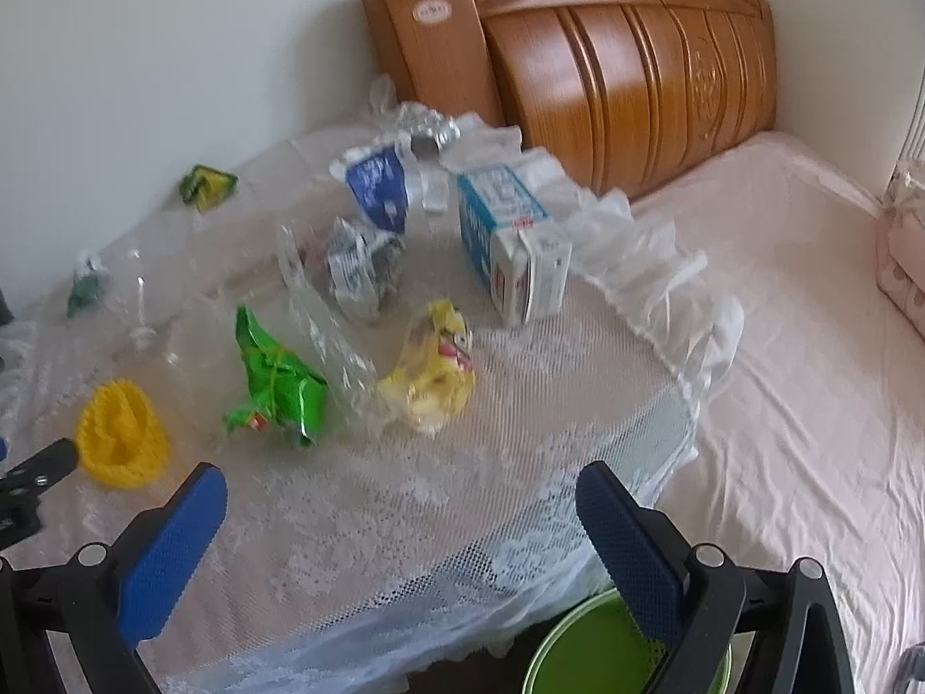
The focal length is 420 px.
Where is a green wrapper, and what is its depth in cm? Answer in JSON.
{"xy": [275, 380], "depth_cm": 23.0}
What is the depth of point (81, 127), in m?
0.400
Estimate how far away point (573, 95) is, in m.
0.545
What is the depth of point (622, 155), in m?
0.661
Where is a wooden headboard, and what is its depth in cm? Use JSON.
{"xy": [607, 48], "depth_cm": 52.4}
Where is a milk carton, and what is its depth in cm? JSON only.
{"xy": [511, 240], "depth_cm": 23.6}
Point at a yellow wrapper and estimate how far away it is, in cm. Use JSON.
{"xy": [436, 367], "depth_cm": 22.6}
